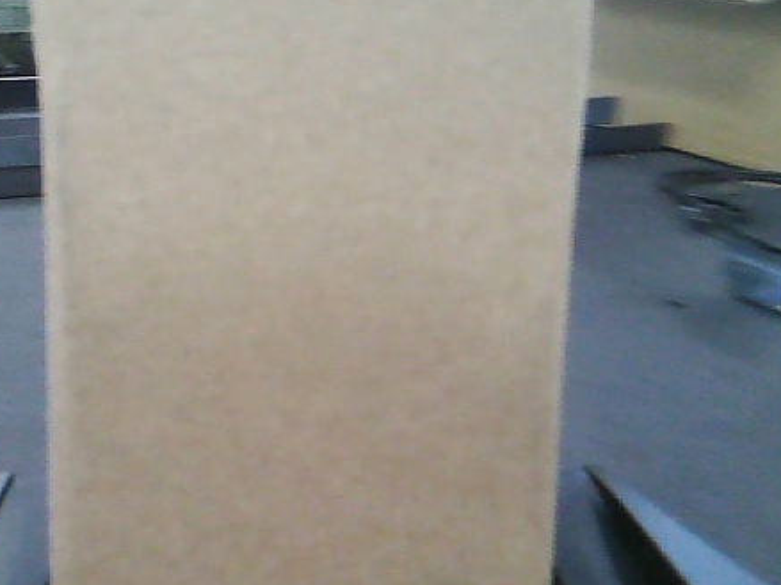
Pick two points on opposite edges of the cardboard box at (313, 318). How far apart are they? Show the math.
Actual span: about 5.1 cm
Endpoints: (47, 318), (564, 318)
Span in the image = 564 - 47 = 517 px
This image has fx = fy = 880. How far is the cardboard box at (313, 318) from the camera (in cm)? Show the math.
Distance from the camera = focal length * actual span / span in the image = 880 * 5.1 / 517 = 8.7 cm
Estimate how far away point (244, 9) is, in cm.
8.0
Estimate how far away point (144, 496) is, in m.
0.087
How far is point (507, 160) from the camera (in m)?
0.083
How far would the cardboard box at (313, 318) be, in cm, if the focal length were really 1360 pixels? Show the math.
Distance from the camera = focal length * actual span / span in the image = 1360 * 5.1 / 517 = 13.4 cm
